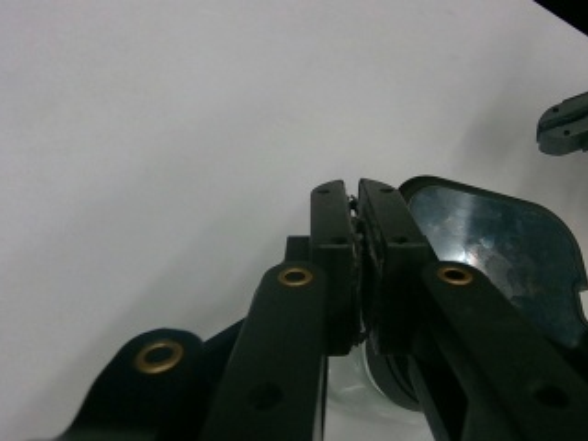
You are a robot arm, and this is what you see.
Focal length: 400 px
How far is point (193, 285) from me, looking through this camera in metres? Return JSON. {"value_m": 0.188}
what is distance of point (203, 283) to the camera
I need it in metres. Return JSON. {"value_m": 0.189}
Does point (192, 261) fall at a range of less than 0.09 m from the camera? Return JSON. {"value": false}
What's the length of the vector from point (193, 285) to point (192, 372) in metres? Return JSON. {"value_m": 0.133}
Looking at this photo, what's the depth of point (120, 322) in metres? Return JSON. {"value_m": 0.174}
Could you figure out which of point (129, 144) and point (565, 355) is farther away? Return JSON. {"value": "point (129, 144)"}
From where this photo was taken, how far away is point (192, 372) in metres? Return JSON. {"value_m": 0.059}
